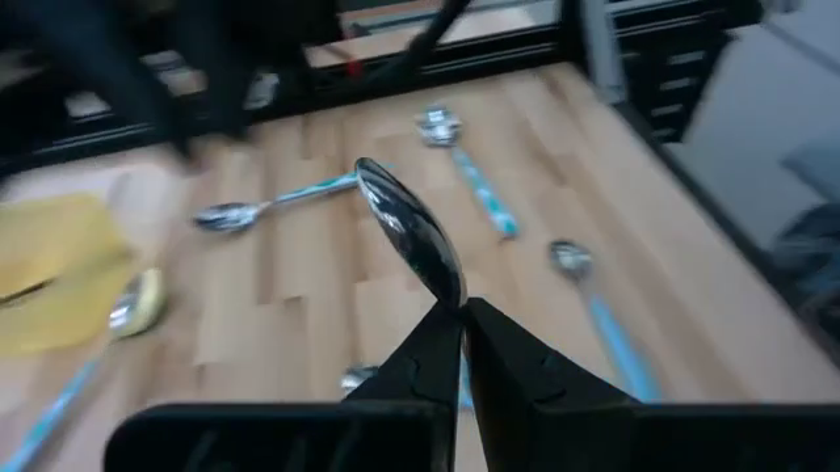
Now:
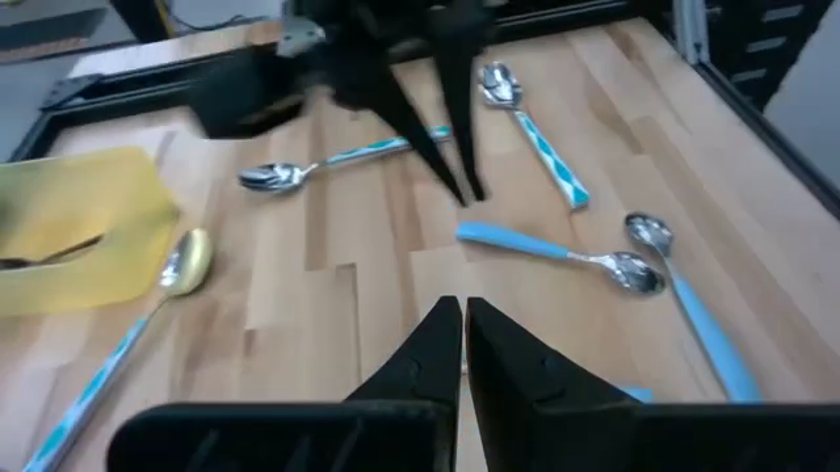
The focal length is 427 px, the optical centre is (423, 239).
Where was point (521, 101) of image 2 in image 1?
[459, 140]
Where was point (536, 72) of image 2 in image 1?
[471, 112]
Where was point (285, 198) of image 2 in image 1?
[236, 237]
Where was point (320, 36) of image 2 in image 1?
moved
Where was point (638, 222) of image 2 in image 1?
[562, 248]
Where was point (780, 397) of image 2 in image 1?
[677, 400]
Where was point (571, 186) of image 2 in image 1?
[502, 218]
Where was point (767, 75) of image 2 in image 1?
[682, 110]
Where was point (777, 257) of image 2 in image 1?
[678, 275]
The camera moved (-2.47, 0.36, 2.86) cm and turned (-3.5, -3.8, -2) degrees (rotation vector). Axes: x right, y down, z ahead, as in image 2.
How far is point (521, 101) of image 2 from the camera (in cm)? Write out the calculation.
Match in image 1: (459, 140)
Lens distortion: small
With the camera's turn undone = (459, 140) rotated by (3.5, 3.8, 2) degrees = (493, 113)
Shift in x = 493 - 521 = -28 px
Pixels from centre = 493 - 423 = 70 px
Depth = (focal length * move right - pixels from centre * move ahead) / shift = (427 * (-2.47) - 70 * 2.86) / (-28) = (-1054.69 - 200.2) / (-28) = -1254.89 / (-28) = 44.8 cm
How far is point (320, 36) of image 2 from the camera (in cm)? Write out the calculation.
Match in image 1: it moved, so can't triangulate
Estimated depth: about 17.5 cm
